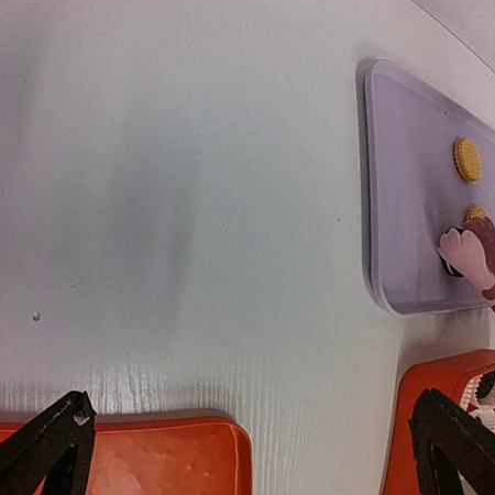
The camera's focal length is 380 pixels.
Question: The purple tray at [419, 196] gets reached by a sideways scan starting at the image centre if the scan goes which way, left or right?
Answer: Right.

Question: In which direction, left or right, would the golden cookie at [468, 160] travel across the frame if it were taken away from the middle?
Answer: Right.

